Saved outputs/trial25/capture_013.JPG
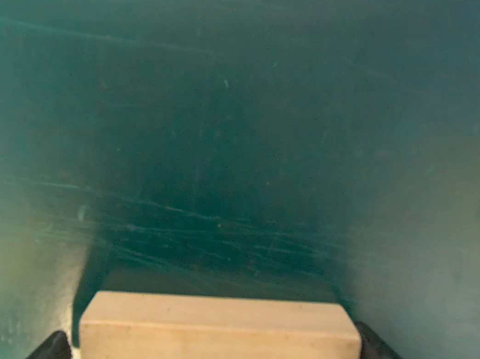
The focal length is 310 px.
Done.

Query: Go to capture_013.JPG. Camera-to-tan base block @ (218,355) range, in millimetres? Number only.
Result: 82
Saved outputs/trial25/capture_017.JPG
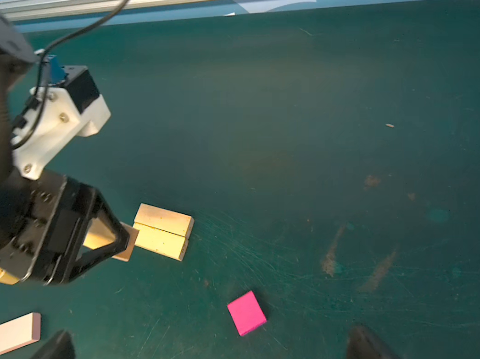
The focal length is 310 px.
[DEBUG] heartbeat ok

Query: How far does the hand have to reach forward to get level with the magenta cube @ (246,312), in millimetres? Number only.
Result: 160
